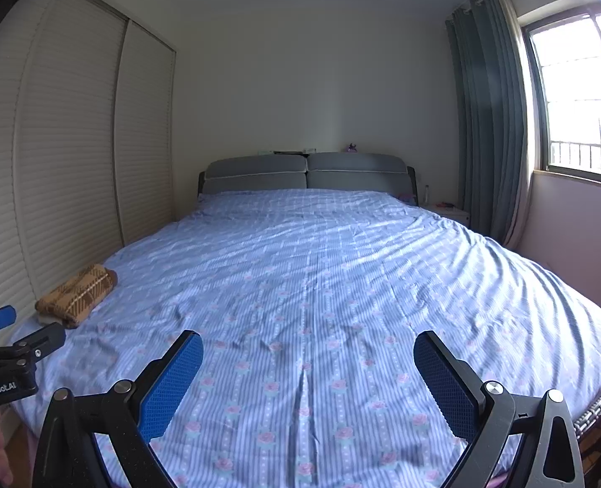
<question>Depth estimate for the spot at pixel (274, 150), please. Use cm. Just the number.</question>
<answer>234.2</answer>
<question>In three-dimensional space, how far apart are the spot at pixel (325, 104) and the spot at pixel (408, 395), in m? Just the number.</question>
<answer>2.458</answer>
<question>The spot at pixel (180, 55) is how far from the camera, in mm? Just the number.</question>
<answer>2085</answer>
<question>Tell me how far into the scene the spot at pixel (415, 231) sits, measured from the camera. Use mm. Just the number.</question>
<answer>1103</answer>
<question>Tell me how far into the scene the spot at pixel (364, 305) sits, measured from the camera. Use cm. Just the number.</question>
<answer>54.4</answer>
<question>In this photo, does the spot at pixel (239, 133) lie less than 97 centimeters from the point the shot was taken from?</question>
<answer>no</answer>
